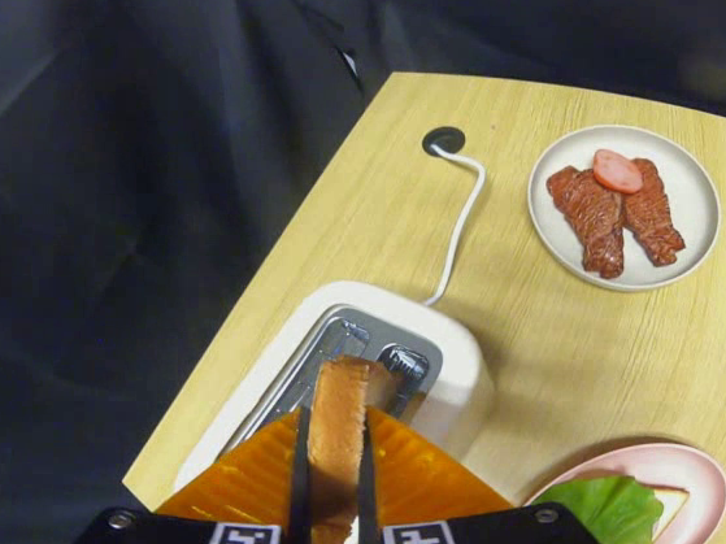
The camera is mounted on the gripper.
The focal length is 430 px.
<question>What's the z-distance of the tabletop at (596, 368) from the camera? Answer in meters.</question>
<answer>0.328 m</answer>
<question>Say which is nearer to the lens: the spot at (146, 304) or the spot at (357, 173).</question>
<answer>the spot at (357, 173)</answer>
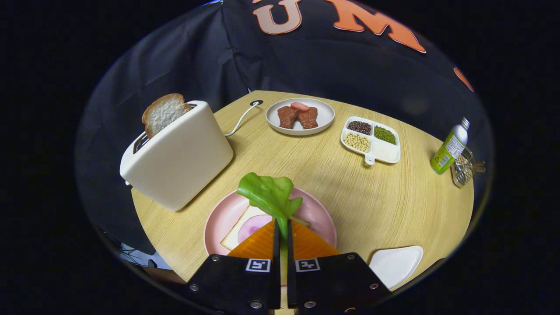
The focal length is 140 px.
<question>What's the z-distance of the leafy greens at (267, 194) from the camera? Answer in meters.</question>
<answer>0.147 m</answer>
<question>Say which is nearer to the lens: the spot at (327, 187) or the white toaster at (179, 158).</question>
<answer>the white toaster at (179, 158)</answer>
